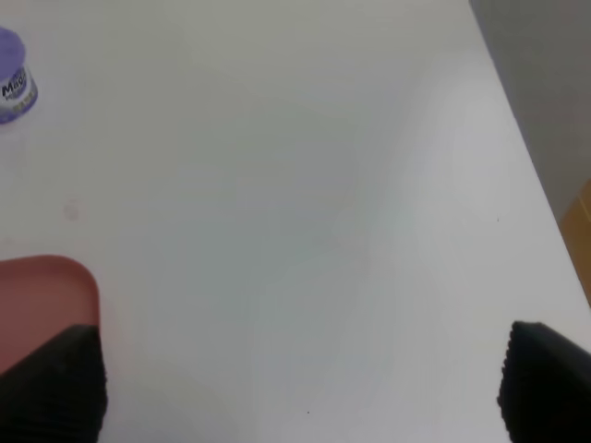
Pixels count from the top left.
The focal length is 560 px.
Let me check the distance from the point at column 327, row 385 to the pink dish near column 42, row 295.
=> 0.206 m
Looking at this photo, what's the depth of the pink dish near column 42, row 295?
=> 0.393 m
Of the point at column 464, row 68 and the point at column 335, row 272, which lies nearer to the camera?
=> the point at column 335, row 272
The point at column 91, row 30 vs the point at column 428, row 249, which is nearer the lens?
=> the point at column 428, row 249
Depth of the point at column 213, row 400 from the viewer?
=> 0.360 m
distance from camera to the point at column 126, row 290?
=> 0.399 m
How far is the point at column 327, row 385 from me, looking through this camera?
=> 0.371 m
